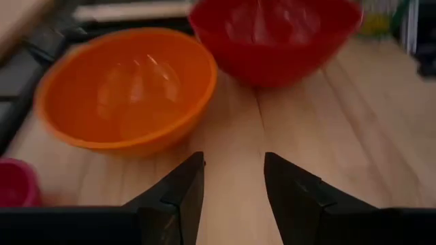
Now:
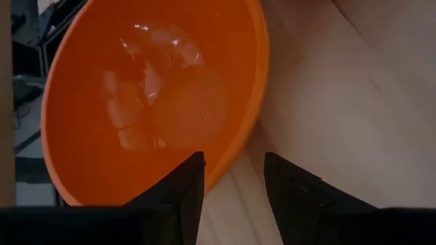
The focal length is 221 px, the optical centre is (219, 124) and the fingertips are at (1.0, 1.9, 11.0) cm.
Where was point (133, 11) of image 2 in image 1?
[152, 49]
